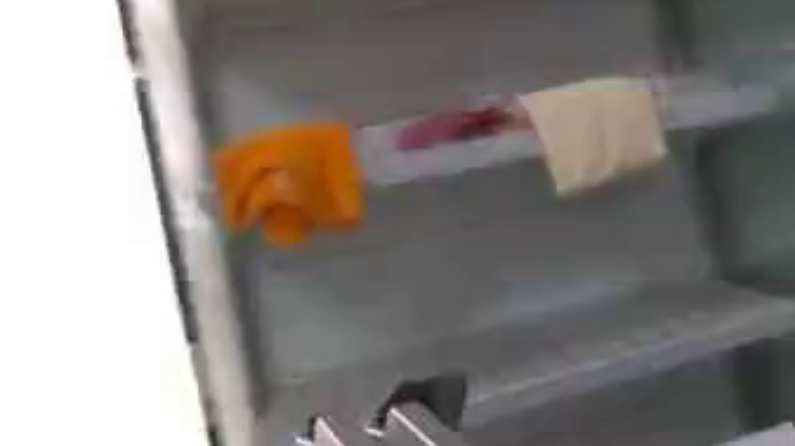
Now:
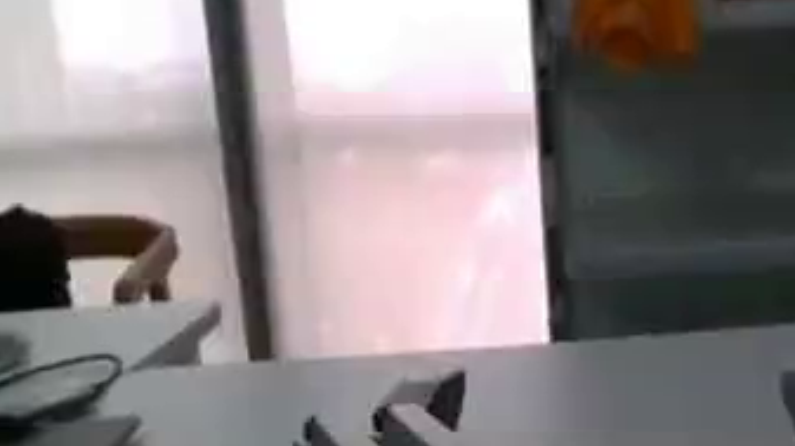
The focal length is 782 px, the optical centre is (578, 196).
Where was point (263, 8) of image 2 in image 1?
out of view
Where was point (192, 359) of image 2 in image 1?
out of view
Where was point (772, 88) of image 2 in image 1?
[480, 224]
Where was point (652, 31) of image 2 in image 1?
[309, 200]
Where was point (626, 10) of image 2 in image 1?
[277, 182]
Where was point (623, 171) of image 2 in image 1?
[336, 336]
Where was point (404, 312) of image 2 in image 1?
out of view
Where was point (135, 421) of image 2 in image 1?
out of view
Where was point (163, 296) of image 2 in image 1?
out of view
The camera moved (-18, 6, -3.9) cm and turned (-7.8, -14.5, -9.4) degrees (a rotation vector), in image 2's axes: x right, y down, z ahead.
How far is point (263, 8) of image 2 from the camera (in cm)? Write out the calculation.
Same point in image 1: out of view, so can't triangulate
Estimated depth ≈ 169.2 cm
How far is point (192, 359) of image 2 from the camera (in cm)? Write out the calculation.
Same point in image 1: out of view, so can't triangulate
Estimated depth ≈ 74.0 cm
